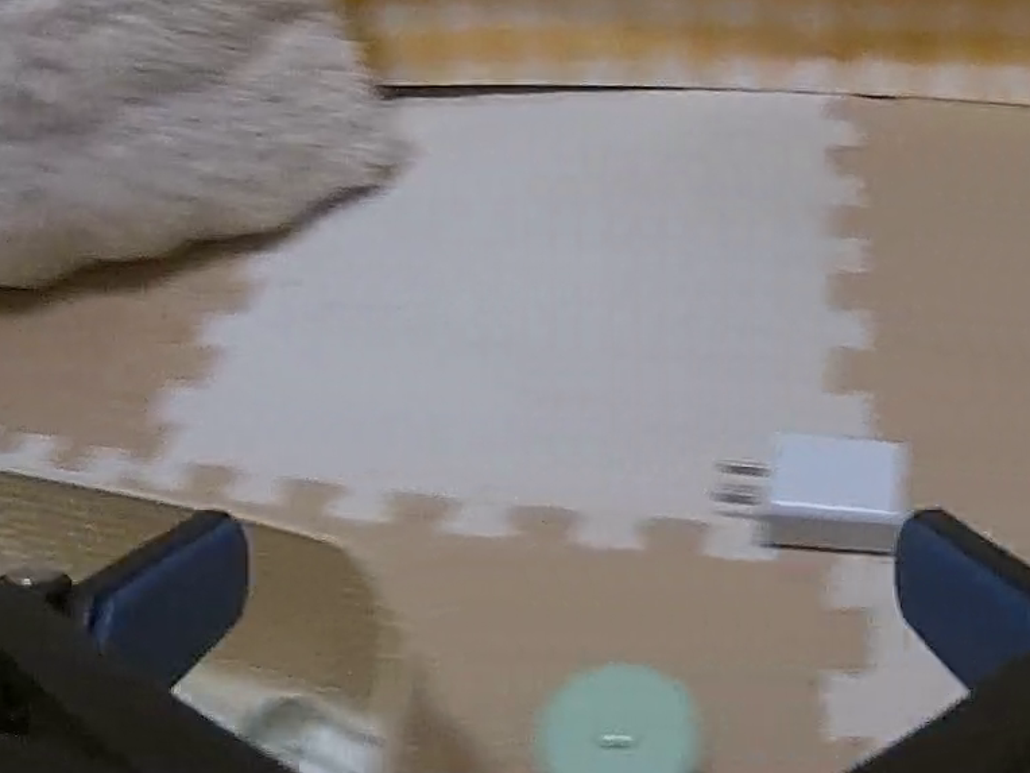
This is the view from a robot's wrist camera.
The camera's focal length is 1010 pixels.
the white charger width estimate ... 3.9 cm
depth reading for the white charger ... 31.9 cm
